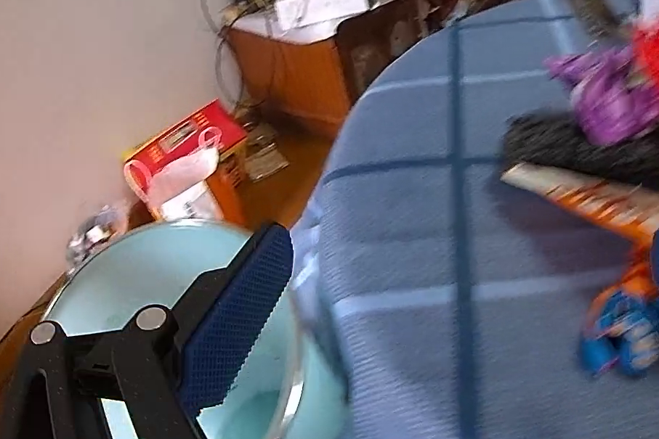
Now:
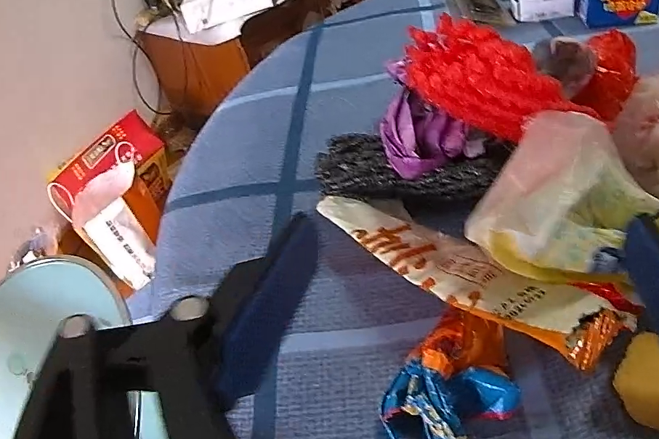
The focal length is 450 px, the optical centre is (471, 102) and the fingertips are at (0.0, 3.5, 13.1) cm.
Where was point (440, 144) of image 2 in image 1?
[643, 114]
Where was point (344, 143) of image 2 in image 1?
[526, 121]
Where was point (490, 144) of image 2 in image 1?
out of view
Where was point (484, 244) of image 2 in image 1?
out of view
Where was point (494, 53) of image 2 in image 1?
out of view
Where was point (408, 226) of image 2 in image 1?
[605, 183]
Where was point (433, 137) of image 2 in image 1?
[637, 109]
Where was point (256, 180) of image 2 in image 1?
[426, 154]
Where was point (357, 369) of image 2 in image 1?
[551, 309]
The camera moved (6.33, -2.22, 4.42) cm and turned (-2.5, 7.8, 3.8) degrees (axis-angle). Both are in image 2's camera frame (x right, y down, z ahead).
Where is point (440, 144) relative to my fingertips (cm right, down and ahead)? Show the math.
Same point in image 1: (643, 114)
Lens distortion: too large to triangulate
Depth by eye ≈ 16.5 cm
Right of the camera = (x − centre x) × depth / focal length = (440 − 471) × 16.5 / 450 = -1.1 cm
Down from the camera = (y − centre y) × depth / focal length = (144 − 102) × 16.5 / 450 = 1.5 cm
Offset = (right, down, depth) − fingertips = (-1.1, 1.5, 16.5) − (0.0, 3.5, 13.1) = (-1.1, -2.0, 3.4) cm
Between the fingers? no
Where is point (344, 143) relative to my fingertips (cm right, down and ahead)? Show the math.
Same point in image 1: (526, 121)
Lens distortion: small
Without the rotation = (526, 121) rotated by (2.5, -7.8, -3.8) degrees = (465, 100)
Shift in x = 465 − 344 = 121 px
Pixels from centre = 465 − 471 = -6 px
Depth = (focal length × move right − pixels from centre × move ahead) / shift = (450 × 6.33 − (-6) × 4.42) / 121 = (2848.5 − (-26.52)) / 121 = 2875.02 / 121 = 23.8 cm
Right of the camera ≈ -6.9 cm
Down from the camera ≈ 2.3 cm
Offset = (right, down, depth) − fingertips = (-6.9, 2.3, 23.8) − (0.0, 3.5, 13.1) = (-6.9, -1.2, 10.7) cm
Between the fingers? no
